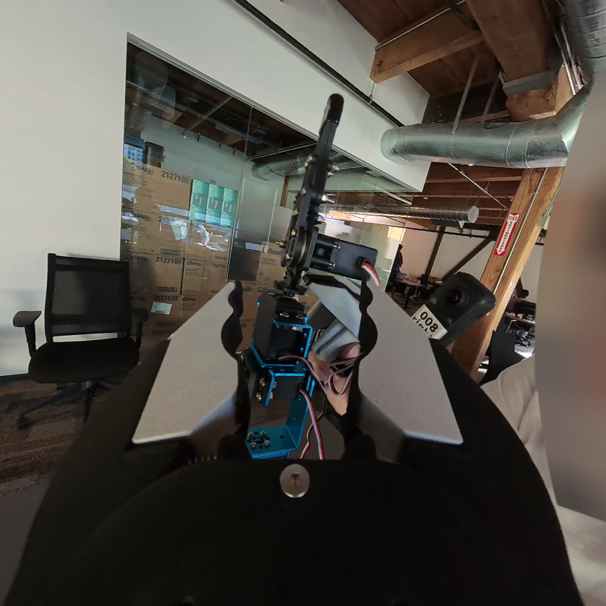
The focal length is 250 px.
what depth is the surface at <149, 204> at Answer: 2.026 meters or so.
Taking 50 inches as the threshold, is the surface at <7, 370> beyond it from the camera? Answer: yep
